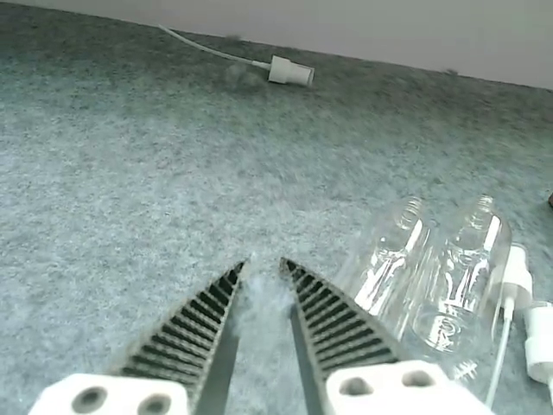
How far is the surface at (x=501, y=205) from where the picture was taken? approx. 30.2 cm
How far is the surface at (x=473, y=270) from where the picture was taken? approx. 25.5 cm
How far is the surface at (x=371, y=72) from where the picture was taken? approx. 41.5 cm
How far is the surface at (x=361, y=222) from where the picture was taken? approx. 26.9 cm
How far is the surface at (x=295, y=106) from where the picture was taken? approx. 35.2 cm
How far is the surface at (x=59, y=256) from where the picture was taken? approx. 21.8 cm
